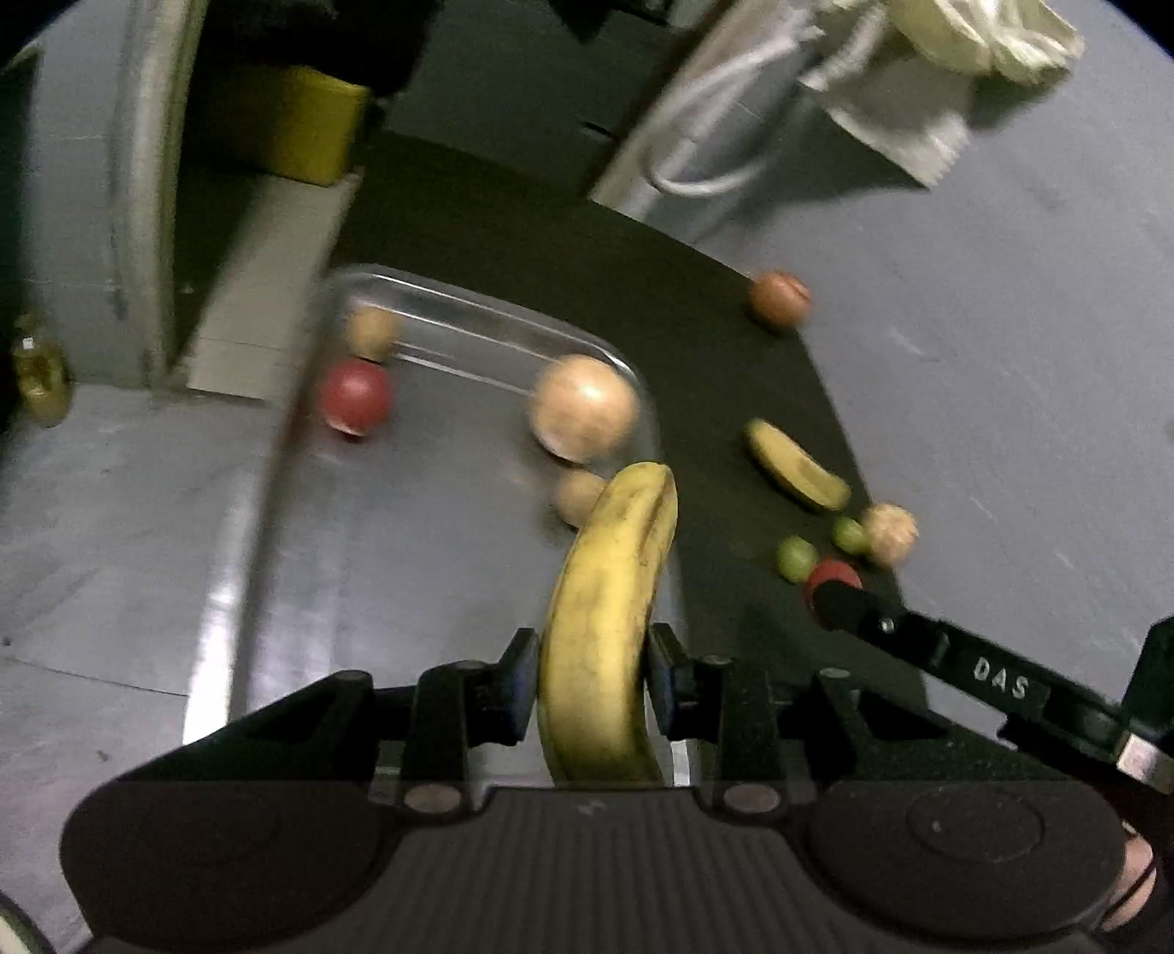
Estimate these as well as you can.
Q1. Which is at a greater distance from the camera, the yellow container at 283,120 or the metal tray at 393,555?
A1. The yellow container.

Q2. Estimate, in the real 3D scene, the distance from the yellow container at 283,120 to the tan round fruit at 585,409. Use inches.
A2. Approx. 64.2 in.

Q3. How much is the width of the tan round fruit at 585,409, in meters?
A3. Approx. 0.054 m.

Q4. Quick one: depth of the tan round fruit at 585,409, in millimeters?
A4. Approx. 265 mm.

